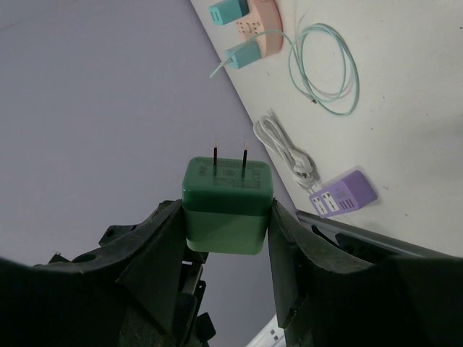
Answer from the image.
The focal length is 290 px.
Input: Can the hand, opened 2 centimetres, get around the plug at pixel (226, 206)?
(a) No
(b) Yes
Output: a
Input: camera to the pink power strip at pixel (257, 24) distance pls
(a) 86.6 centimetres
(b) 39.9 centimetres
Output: b
